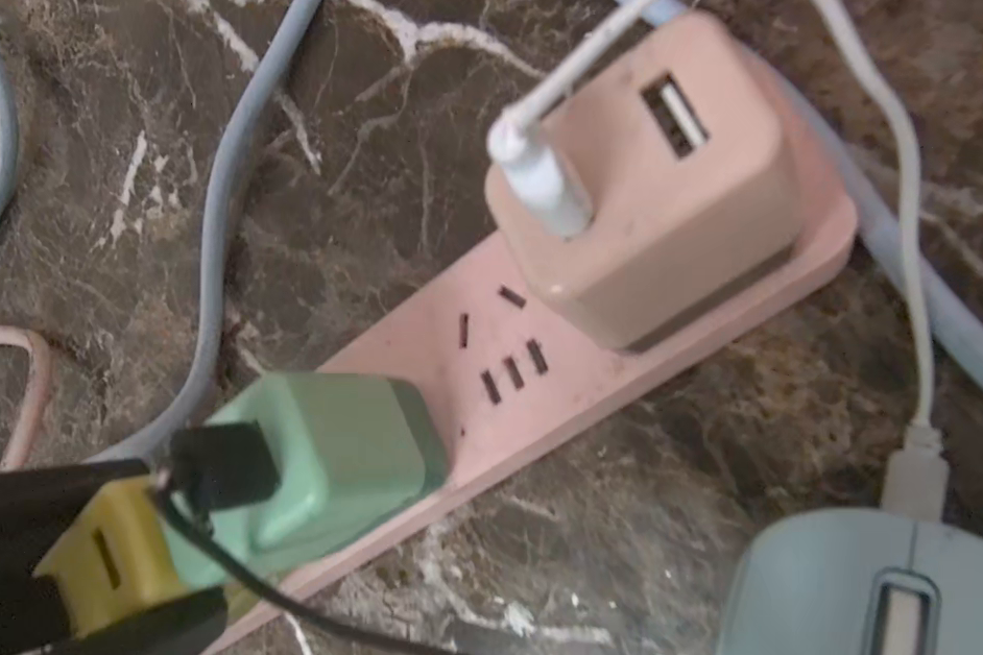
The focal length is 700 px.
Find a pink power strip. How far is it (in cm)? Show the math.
Position in the image: (516, 383)
Endpoints: (477, 245), (588, 427)
Span in the image = sqrt((588 - 477)^2 + (427 - 245)^2) = 213 px
True span ≈ 4.6 cm
Distance from the camera = focal length * true span / span in the image = 700 * 4.6 / 213 = 15.1 cm
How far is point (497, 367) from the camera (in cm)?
15.7
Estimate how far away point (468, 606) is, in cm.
18.8
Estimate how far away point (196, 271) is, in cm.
24.6
